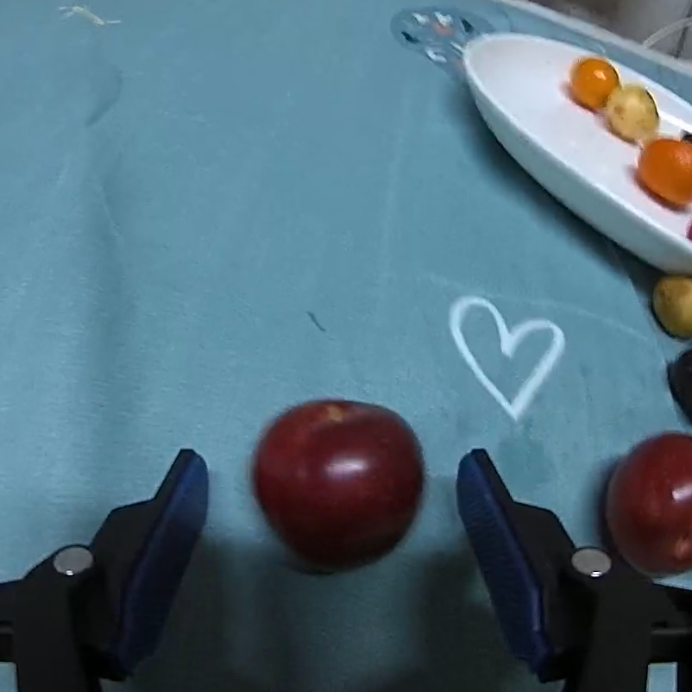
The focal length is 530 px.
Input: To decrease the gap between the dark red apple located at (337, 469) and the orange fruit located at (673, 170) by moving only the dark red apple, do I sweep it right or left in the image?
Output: right
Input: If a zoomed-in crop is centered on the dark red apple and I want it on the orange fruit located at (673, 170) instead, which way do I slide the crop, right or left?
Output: right
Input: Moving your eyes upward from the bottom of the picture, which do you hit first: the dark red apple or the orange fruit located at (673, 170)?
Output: the dark red apple
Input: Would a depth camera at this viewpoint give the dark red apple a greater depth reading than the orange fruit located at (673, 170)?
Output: no
